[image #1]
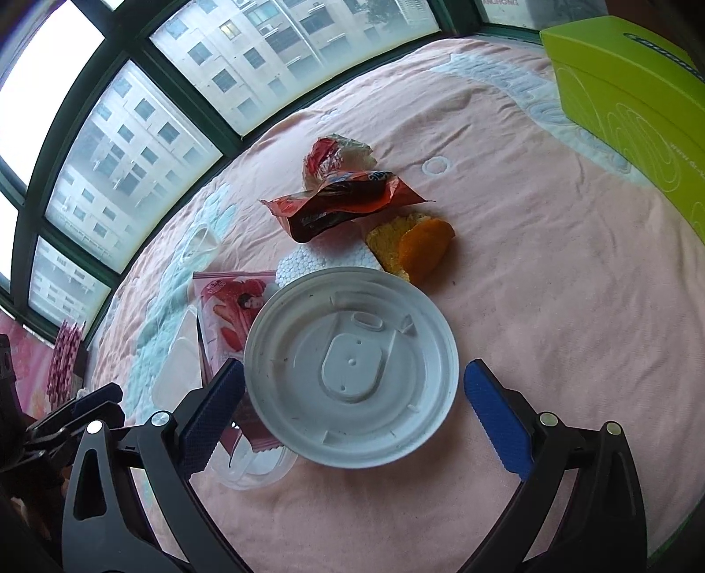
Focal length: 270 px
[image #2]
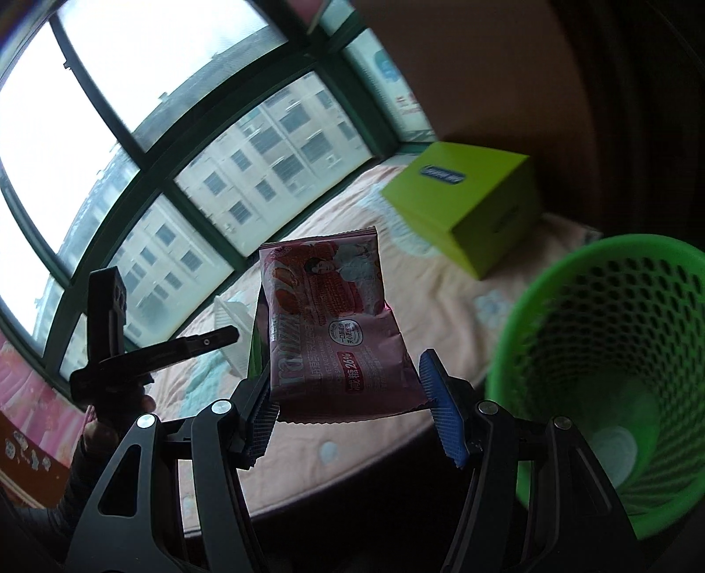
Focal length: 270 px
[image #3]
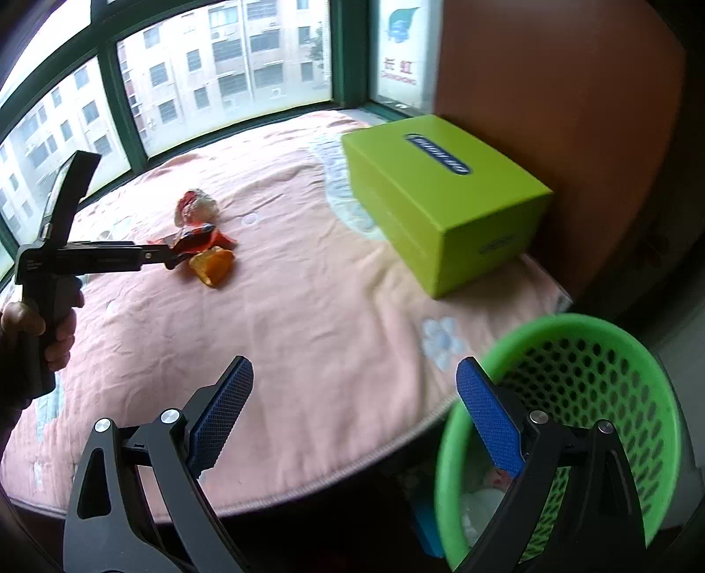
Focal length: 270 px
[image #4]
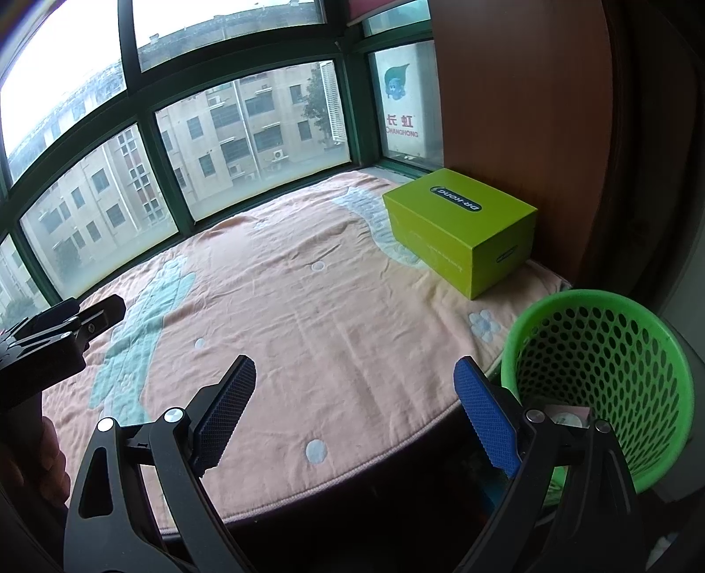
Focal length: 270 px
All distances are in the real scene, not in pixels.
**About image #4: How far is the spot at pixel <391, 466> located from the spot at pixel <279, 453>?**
4.4 inches

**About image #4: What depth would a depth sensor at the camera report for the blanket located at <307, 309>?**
15.1 inches

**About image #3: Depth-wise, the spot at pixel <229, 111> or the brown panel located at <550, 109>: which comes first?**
the brown panel located at <550, 109>

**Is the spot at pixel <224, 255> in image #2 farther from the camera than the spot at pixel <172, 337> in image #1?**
yep

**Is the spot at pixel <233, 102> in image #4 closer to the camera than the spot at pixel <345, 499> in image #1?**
nope

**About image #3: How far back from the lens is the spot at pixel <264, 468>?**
6.2 inches

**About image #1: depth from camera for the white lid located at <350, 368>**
4.8 inches

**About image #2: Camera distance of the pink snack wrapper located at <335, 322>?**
4.1 inches

